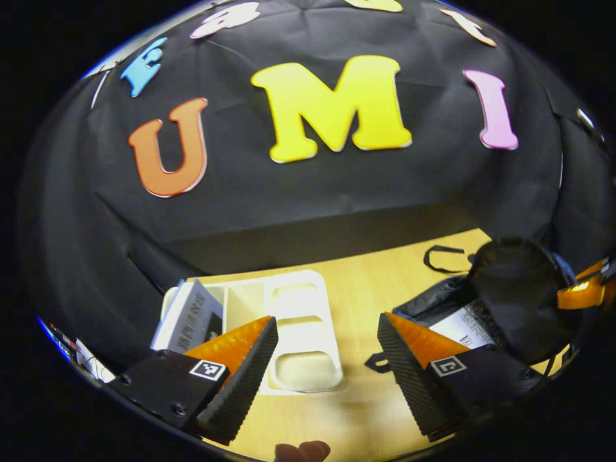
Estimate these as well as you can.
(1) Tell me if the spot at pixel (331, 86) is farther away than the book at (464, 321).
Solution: Yes
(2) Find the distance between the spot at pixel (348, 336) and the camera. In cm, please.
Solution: 38.6 cm
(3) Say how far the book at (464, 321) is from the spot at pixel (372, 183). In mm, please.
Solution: 439 mm
